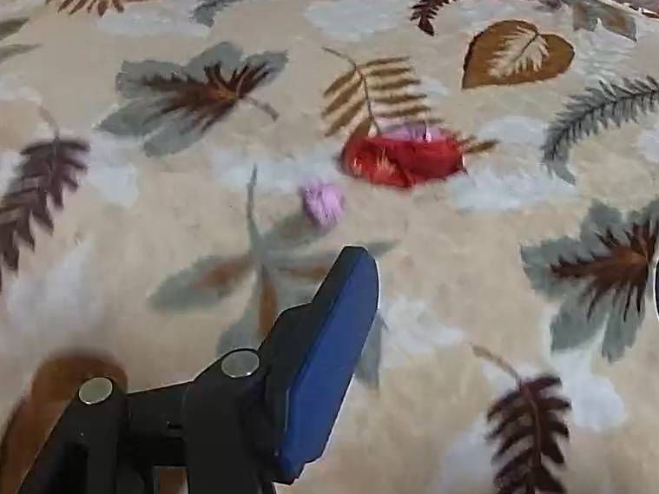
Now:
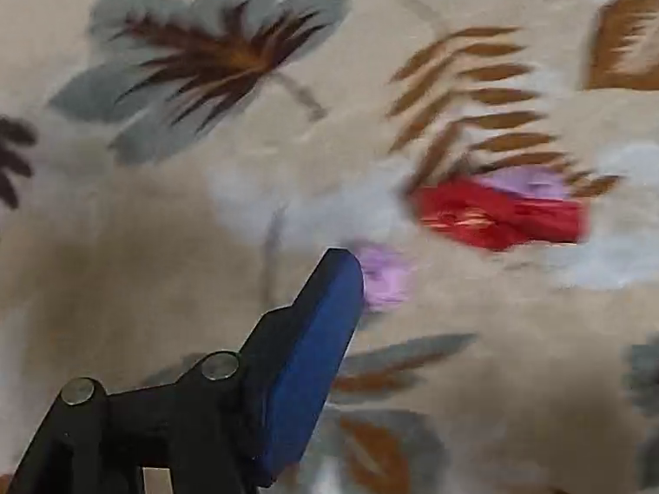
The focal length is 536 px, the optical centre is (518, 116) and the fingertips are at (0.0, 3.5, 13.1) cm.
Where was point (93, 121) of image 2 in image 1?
[127, 135]
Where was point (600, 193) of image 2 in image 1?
[484, 150]
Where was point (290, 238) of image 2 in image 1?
[263, 181]
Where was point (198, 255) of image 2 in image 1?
[204, 200]
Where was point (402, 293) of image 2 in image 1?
[338, 207]
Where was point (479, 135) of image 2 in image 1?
[386, 123]
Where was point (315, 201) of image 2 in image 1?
[278, 163]
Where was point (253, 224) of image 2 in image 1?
[238, 176]
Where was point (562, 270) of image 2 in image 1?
[459, 199]
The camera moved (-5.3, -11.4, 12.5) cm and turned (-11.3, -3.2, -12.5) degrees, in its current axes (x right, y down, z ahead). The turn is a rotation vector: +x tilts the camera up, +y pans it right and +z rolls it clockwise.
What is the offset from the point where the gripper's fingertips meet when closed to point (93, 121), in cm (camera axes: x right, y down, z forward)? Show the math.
Match in image 1: (127, 135)
Lens distortion: too large to triangulate
Depth ≈ 20.3 cm
Right of the camera ≈ -21.0 cm
Down from the camera ≈ 0.2 cm
Offset = (right, down, depth) - fingertips = (-21.0, 0.2, 20.3) - (0.0, 3.5, 13.1) = (-21.0, -3.3, 7.2) cm
Between the fingers? no
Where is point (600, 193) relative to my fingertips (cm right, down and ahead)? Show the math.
Match in image 1: (484, 150)
Lens distortion: small
With the camera's turn undone = (484, 150) rotated by (11.3, 3.2, 12.5) degrees = (519, 40)
Parallax in y = 40 - 193 = -153 px
Pixels from centre = 40 - 116 = -76 px
Depth = (focal length × move down - pixels from centre × move ahead) / parallax = (536 × (-11.4) - (-76) × 12.5) / (-153) = (-6110.4 - (-950)) / (-153) = -5160.4 / (-153) = 33.7 cm
Right of the camera = (x - centre x) × depth / focal length = (600 - 518) × 33.7 / 536 = 5.2 cm
Down from the camera = (y - centre y) × depth / focal length = (193 - 116) × 33.7 / 536 = 4.8 cm
Offset = (right, down, depth) - fingertips = (5.2, 4.8, 33.7) - (0.0, 3.5, 13.1) = (5.2, 1.3, 20.6) cm
Between the fingers? no
